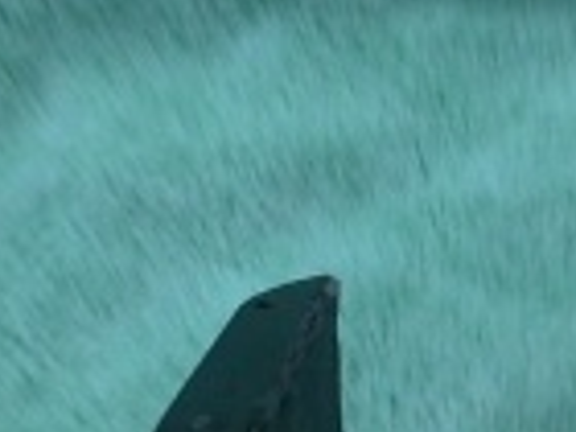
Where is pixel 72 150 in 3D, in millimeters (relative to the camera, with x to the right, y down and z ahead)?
(-39, -12, 179)

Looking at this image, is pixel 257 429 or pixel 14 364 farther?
pixel 14 364

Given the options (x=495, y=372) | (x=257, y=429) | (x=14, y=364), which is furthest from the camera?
(x=14, y=364)

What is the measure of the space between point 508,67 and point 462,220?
0.114 ft

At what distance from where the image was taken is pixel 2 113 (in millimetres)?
188

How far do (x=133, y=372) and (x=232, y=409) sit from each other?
0.07 meters

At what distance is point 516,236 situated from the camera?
0.14 m

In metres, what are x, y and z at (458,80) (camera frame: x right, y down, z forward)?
(0.032, -0.025, 0.167)

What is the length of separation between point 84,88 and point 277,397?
0.12 metres

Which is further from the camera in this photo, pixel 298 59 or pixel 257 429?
pixel 298 59

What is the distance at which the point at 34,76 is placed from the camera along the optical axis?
18.8cm

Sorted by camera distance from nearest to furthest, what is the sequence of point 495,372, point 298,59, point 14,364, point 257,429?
point 257,429 < point 495,372 < point 14,364 < point 298,59

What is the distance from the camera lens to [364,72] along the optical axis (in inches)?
6.75

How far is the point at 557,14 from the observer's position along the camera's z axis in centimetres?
16.8

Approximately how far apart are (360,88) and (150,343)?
62 mm

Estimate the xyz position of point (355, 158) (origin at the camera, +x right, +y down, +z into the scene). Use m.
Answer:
(0.013, -0.010, 0.163)

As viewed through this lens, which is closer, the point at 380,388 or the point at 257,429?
the point at 257,429

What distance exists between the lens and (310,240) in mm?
155

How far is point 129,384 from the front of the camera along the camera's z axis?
0.14 m

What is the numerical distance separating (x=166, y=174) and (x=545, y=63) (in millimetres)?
73

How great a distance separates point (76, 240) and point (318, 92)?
0.166ft

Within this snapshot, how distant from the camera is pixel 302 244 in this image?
153 millimetres

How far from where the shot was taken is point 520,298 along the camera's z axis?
0.14 m
